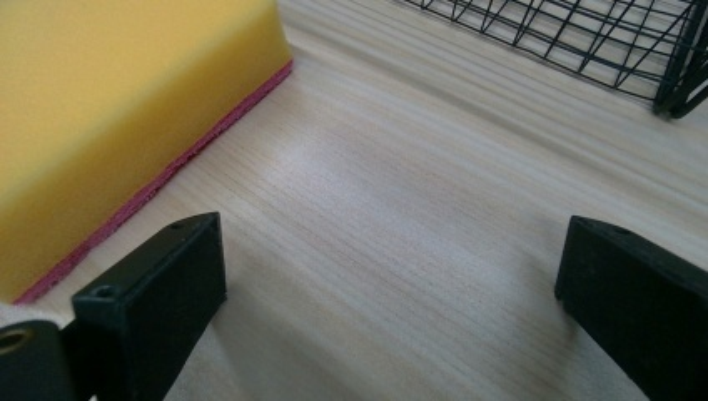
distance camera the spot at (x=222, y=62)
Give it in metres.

0.106 m

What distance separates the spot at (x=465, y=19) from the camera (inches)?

5.9 in

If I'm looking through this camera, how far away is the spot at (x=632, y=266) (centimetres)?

6.5 cm

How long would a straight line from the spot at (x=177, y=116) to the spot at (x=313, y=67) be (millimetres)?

55 mm

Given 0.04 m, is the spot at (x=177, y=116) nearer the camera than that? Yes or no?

No

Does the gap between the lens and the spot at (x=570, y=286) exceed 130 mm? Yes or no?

No

